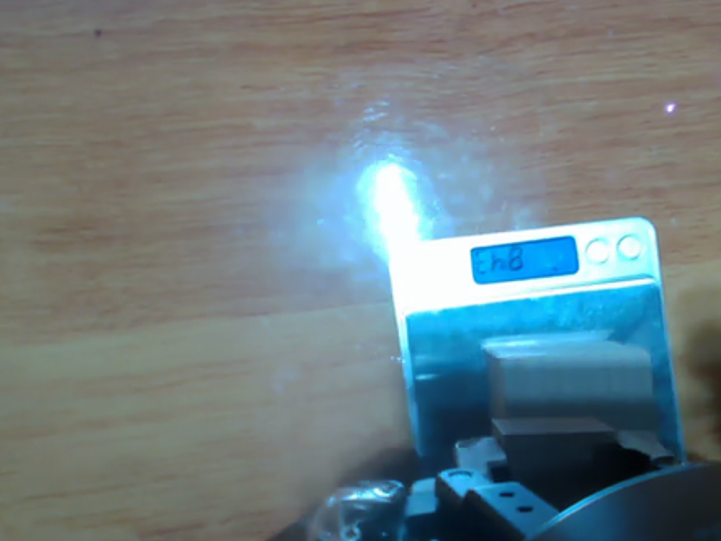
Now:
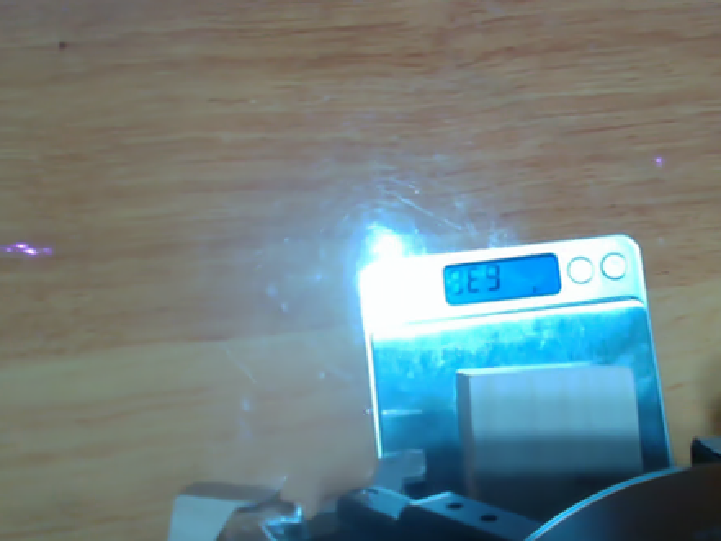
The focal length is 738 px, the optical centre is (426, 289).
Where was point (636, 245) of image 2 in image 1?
[651, 227]
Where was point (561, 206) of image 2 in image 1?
[580, 188]
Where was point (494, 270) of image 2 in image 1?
[517, 251]
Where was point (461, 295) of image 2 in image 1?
[487, 274]
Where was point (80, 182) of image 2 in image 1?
[125, 167]
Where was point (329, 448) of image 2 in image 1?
[364, 415]
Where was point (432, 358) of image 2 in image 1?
[460, 333]
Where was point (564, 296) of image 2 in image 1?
[583, 275]
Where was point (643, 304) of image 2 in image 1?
[657, 283]
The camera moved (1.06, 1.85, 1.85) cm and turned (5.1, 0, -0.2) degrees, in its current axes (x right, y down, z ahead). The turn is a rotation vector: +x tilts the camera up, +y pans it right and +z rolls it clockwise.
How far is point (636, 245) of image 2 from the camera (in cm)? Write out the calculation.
Same point in image 1: (651, 227)
Lens distortion: small
Without the rotation = (651, 227) rotated by (-5.1, 0, 0.2) degrees = (650, 294)
Disparity in y = 294 - 245 = 49 px
Pixels from centre = 294 - 289 = 5 px
Depth = (focal length * move down - pixels from centre * move ahead) / disparity = (738 * 1.85 - 5 * 1.85) / 49 = (1365.3 - 9.25) / 49 = 1356.05 / 49 = 27.7 cm
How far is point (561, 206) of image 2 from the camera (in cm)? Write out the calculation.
Same point in image 1: (580, 188)
Lens distortion: small
Without the rotation = (580, 188) rotated by (-5.1, 0, 0.2) degrees = (579, 255)
Disparity in y = 255 - 206 = 49 px
Pixels from centre = 255 - 289 = -34 px
Depth = (focal length * move down - pixels from centre * move ahead) / disparity = (738 * 1.85 - (-34) * 1.85) / 49 = (1365.3 - (-62.9)) / 49 = 1428.2 / 49 = 29.1 cm
